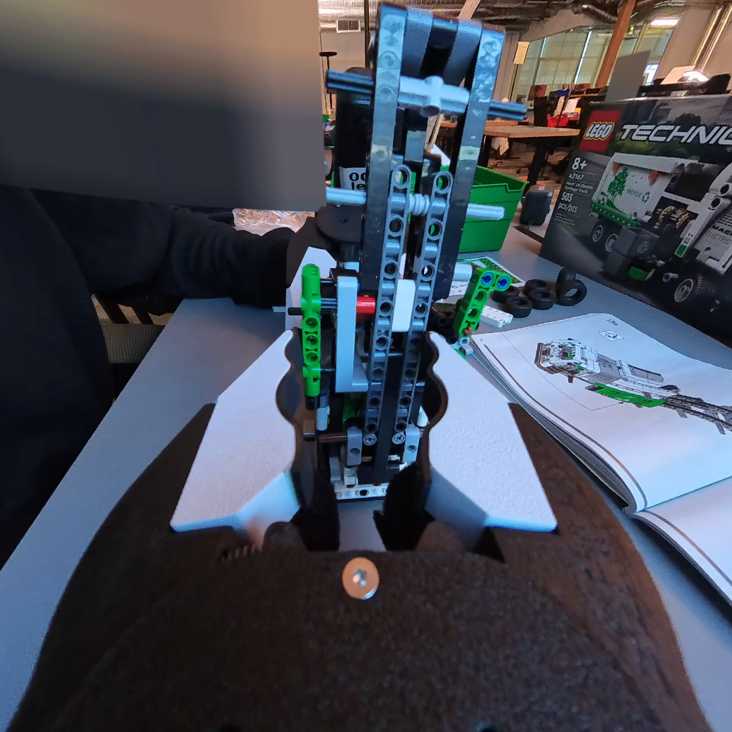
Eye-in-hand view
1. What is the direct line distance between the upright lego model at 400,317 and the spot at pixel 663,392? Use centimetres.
~25.1 cm
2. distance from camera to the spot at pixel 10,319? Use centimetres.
~22.7 cm
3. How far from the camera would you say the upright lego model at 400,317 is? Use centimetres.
~12.7 cm
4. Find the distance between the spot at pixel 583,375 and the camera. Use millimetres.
~270 mm
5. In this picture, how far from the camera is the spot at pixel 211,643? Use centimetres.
~4.3 cm
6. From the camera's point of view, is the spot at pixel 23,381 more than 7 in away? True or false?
true
